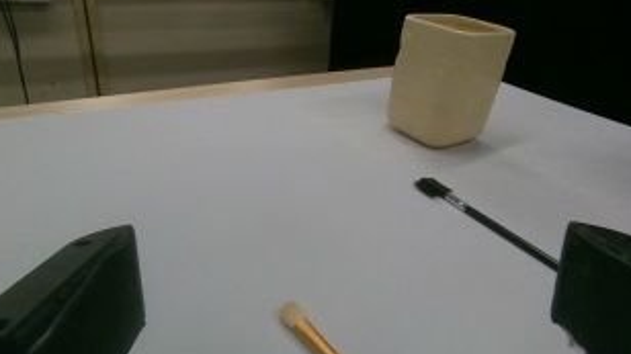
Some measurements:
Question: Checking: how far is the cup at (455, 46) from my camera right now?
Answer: Roughly 15 in.

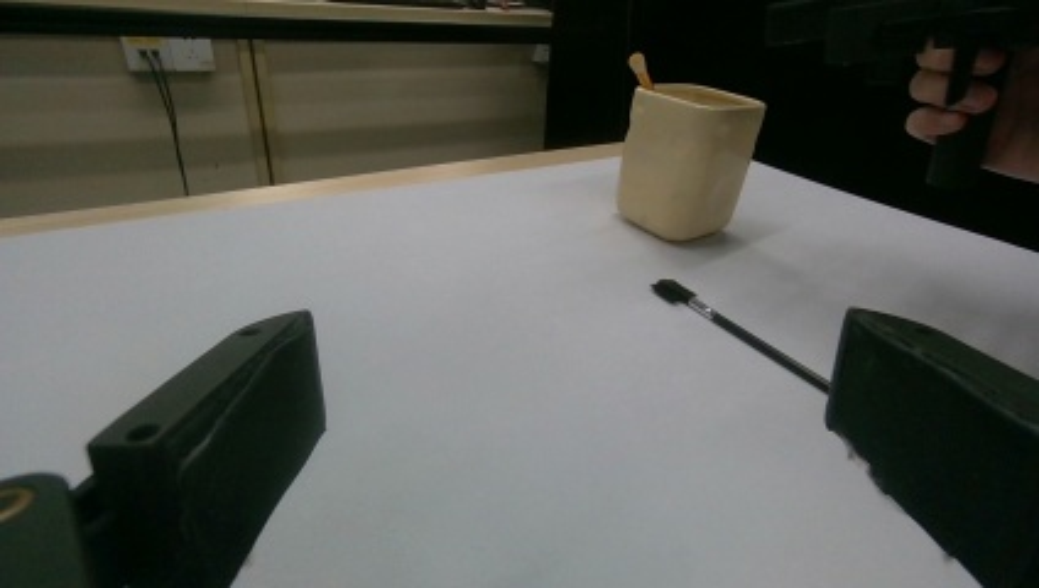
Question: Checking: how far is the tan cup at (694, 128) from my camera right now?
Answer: Roughly 15 in.

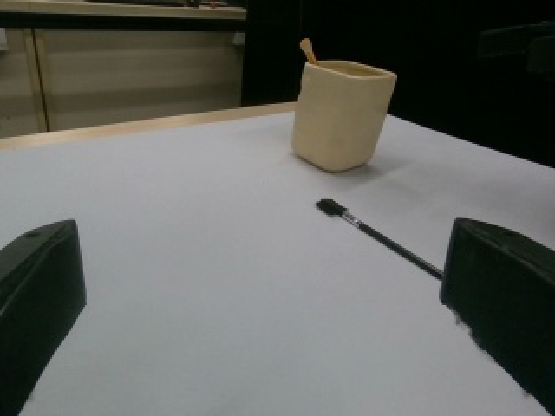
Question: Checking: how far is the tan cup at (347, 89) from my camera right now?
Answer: Roughly 15 in.

